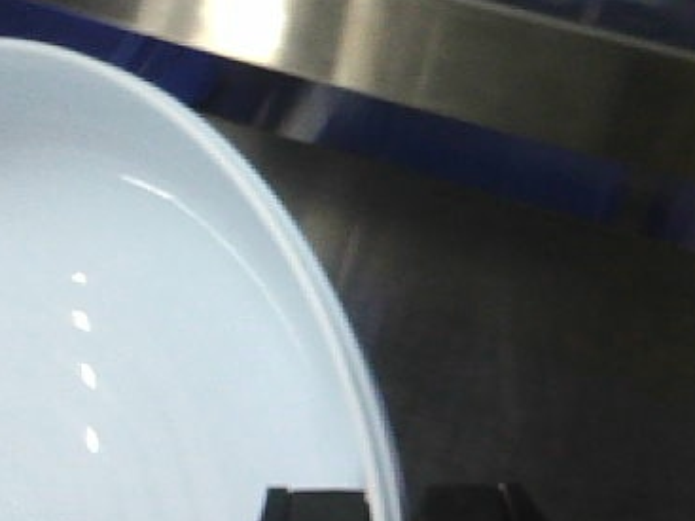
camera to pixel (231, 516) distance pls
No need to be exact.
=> About 16 centimetres
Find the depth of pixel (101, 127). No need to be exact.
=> About 16 centimetres
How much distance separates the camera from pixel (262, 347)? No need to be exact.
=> About 16 centimetres
